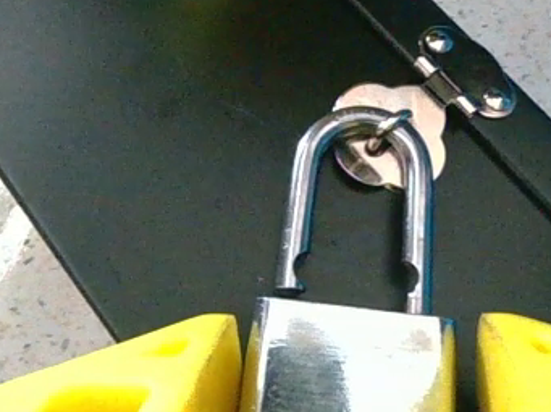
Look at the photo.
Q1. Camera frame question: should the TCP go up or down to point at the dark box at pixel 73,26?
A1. up

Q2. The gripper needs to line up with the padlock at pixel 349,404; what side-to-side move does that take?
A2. left by 0.1 cm

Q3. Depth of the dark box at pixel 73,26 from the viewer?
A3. around 11.6 cm

